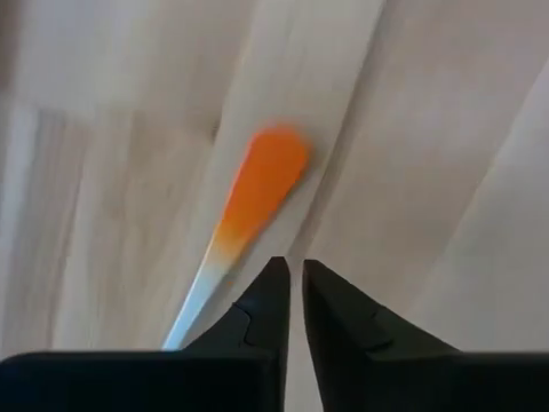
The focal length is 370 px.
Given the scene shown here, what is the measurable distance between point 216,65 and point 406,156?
7.0cm

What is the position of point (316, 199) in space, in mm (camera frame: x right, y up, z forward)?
(15, 2, 133)

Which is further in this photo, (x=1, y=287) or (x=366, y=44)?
(x=1, y=287)

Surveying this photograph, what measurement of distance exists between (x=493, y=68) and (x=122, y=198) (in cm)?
13.4

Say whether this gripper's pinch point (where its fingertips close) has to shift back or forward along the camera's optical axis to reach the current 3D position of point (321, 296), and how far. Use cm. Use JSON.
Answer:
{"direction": "back", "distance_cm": 3.0}

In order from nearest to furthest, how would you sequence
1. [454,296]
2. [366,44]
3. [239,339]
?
[239,339] < [366,44] < [454,296]

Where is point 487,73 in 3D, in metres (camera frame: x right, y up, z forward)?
(0.066, 0.041, 0.117)

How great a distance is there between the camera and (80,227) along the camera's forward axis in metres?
0.144

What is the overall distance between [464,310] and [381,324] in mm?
91

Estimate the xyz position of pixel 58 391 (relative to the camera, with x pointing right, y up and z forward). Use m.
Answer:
(-0.021, -0.018, 0.034)

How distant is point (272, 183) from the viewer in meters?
0.132

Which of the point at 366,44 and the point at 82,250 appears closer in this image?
the point at 366,44

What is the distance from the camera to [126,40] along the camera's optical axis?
0.405 ft

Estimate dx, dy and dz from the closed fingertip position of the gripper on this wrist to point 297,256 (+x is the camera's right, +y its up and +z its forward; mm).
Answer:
(2, 1, 30)

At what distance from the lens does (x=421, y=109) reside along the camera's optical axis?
122 mm

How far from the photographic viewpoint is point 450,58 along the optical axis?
117mm

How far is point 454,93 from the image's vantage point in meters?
0.119

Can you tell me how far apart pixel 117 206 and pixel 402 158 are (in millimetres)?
106

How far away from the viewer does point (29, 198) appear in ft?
0.468

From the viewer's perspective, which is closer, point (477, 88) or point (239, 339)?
point (239, 339)

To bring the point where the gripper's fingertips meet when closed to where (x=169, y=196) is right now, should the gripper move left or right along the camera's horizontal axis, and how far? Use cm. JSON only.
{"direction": "left", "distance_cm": 4.5}

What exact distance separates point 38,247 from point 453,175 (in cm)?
16.2

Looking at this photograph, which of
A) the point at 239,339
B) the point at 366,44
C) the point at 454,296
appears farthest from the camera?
the point at 454,296

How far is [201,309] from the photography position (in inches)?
5.90

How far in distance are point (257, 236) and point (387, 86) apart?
0.068 metres

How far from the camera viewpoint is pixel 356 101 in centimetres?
12.3

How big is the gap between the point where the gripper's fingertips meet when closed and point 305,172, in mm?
39
